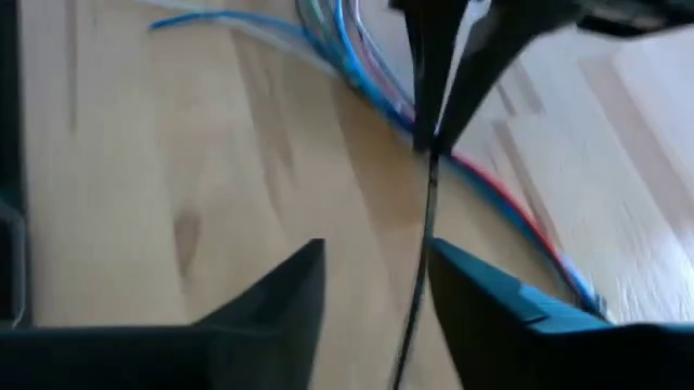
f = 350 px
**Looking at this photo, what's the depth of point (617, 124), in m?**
0.226m, roughly.

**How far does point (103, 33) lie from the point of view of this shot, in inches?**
Maybe 6.9in.

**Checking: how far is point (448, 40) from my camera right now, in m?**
I'd say 0.148m.

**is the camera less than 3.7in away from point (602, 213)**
No.

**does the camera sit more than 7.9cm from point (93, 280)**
Yes.

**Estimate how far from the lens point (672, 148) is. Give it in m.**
Roughly 0.229m from the viewpoint.

